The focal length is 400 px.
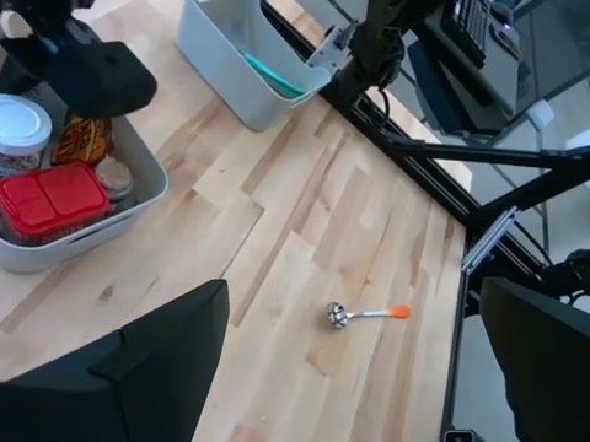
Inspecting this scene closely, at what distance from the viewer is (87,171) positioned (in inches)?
13.08

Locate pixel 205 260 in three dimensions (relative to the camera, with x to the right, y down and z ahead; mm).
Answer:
(-98, 44, 448)

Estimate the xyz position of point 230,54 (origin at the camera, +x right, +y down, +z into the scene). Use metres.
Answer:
(-0.080, -0.209, 0.506)

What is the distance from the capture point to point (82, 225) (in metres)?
0.33

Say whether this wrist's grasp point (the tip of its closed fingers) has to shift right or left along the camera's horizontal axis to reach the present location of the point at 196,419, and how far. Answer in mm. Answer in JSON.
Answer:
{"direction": "left", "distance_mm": 39}

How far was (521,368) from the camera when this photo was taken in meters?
0.09

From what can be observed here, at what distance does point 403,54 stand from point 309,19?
0.24m

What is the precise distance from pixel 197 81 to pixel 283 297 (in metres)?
0.32

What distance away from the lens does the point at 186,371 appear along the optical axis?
3.26 inches

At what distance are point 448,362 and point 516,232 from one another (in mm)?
410

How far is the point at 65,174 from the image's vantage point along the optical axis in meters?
0.32

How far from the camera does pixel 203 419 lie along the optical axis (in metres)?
0.38

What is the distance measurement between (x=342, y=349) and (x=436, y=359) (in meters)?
0.18

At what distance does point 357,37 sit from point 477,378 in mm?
572

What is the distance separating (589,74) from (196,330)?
2.09 meters

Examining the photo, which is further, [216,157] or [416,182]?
[416,182]

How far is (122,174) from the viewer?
0.37m

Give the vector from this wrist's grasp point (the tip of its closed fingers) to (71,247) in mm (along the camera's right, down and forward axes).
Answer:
(-200, 2, 229)

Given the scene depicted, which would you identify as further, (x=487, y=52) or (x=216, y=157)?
(x=487, y=52)

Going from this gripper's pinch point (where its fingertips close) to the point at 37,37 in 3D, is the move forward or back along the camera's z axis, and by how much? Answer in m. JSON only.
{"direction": "forward", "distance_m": 0.157}

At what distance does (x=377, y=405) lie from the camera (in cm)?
48.6

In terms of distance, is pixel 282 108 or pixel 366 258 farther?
pixel 366 258

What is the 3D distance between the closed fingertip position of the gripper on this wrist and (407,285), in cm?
53.2

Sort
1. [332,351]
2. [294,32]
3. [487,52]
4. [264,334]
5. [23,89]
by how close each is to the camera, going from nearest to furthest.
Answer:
[23,89] < [264,334] < [332,351] < [294,32] < [487,52]

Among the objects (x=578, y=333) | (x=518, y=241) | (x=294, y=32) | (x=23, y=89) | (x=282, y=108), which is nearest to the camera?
(x=578, y=333)

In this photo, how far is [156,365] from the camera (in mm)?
71

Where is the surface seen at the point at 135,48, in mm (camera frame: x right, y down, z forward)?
(-202, -220, 520)
